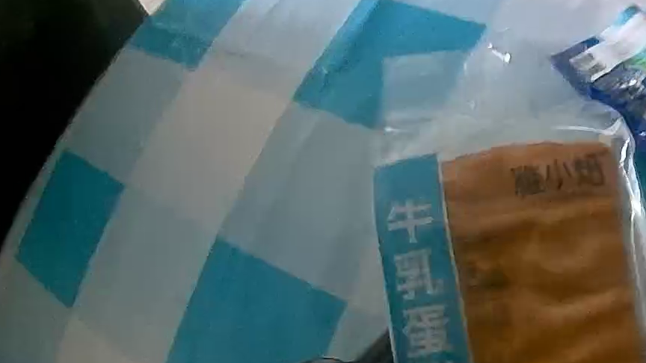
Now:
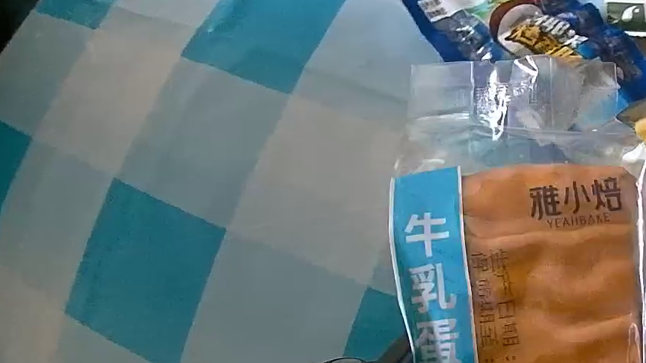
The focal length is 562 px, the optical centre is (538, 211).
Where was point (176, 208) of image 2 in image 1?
[287, 275]
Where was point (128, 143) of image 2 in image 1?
[231, 198]
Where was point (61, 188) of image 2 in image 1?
[156, 244]
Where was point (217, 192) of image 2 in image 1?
[336, 259]
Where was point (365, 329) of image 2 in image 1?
out of view
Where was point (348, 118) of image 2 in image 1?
hidden
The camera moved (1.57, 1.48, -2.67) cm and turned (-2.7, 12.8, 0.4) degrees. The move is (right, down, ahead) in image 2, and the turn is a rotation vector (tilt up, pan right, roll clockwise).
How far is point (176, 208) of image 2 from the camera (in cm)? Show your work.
In image 1: (287, 275)
Lens distortion: too large to triangulate
Estimated depth: about 17.2 cm
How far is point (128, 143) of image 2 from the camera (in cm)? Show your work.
In image 1: (231, 198)
Lens distortion: too large to triangulate
Estimated depth: about 17.3 cm
